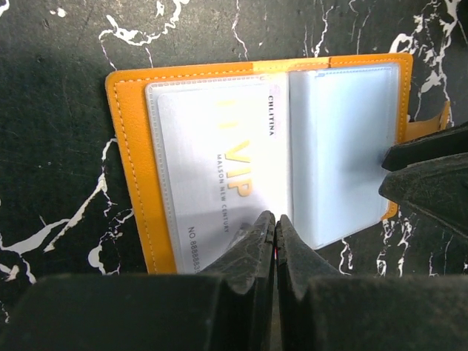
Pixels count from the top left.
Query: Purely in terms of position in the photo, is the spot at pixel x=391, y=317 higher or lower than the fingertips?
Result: lower
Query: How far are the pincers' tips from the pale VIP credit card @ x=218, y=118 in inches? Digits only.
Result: 2.0
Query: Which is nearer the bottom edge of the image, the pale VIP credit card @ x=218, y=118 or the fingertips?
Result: the fingertips
